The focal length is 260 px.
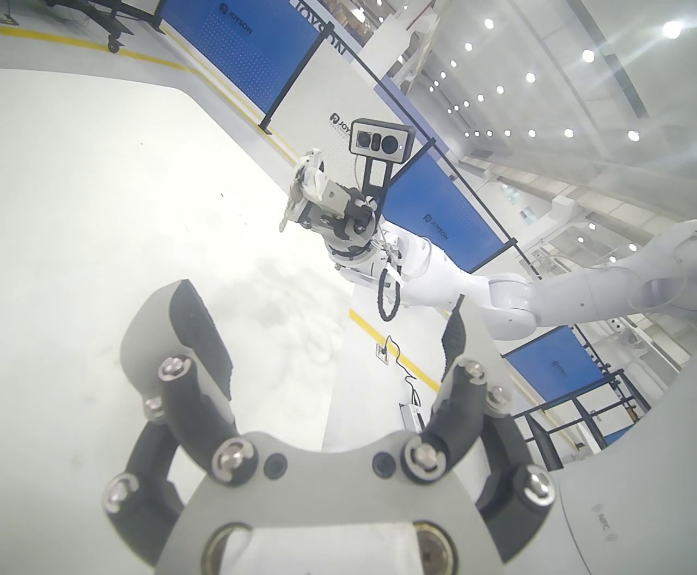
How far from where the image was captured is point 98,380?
18.9cm

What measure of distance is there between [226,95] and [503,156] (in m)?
6.052

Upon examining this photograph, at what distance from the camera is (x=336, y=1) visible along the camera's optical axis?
13.876ft

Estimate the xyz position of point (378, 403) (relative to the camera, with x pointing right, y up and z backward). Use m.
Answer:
(0.226, -0.664, -1.474)

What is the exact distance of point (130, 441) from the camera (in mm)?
182

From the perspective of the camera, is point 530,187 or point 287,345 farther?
point 530,187

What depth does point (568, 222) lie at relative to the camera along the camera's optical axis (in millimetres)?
4840

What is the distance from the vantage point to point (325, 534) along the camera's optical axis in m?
0.051

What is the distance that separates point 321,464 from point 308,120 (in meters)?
3.253

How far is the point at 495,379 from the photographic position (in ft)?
0.275

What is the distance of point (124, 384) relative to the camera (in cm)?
20.0

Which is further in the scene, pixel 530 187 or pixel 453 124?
pixel 453 124

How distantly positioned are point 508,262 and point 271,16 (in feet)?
12.452

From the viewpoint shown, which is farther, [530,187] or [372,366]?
[530,187]

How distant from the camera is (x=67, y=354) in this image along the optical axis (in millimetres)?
183

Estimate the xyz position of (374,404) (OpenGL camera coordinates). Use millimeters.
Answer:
(204, -656, -1450)

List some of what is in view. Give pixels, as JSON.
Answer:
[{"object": "key", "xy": [289, 211]}]

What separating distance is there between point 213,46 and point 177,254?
3405mm
